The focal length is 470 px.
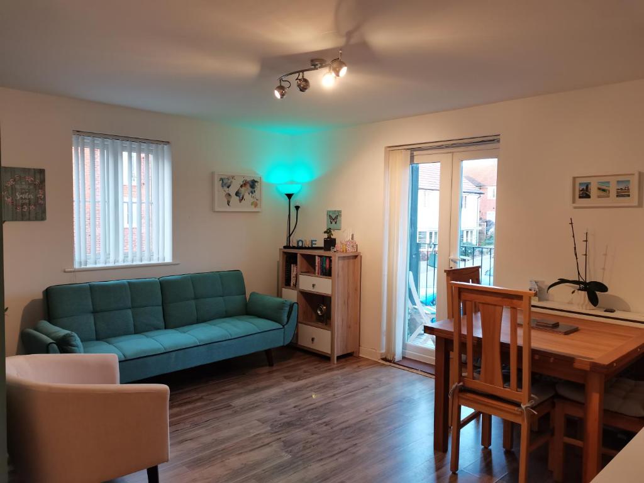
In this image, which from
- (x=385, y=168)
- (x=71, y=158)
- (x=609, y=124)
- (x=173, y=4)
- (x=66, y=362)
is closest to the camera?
(x=173, y=4)

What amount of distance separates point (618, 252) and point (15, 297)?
14.8 ft

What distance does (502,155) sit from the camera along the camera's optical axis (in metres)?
3.85

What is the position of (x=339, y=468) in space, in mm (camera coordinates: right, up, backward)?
(100, -1312, -2727)

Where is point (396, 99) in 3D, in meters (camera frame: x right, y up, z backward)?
(0.60, 1.14, -3.77)

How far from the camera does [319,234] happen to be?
5324 millimetres

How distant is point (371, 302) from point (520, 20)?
3.10 m

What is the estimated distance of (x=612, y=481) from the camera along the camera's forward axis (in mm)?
1110

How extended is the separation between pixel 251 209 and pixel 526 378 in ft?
11.6

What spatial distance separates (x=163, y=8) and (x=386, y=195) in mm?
2926

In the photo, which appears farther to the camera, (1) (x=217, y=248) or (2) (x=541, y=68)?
(1) (x=217, y=248)

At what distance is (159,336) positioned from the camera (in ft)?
12.7

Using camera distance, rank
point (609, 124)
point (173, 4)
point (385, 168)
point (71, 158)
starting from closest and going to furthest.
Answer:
1. point (173, 4)
2. point (609, 124)
3. point (71, 158)
4. point (385, 168)

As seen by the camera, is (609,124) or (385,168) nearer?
(609,124)

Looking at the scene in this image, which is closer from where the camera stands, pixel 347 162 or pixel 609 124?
pixel 609 124

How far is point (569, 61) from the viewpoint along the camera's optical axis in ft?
9.23

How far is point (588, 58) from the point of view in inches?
109

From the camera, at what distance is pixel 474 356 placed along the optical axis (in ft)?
9.11

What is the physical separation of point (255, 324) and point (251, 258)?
42.9 inches

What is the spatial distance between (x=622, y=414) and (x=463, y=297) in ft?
3.29

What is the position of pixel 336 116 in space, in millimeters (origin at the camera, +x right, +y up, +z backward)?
(133, 1179, -4426)

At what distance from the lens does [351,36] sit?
97.0 inches

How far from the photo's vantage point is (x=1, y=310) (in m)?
1.50
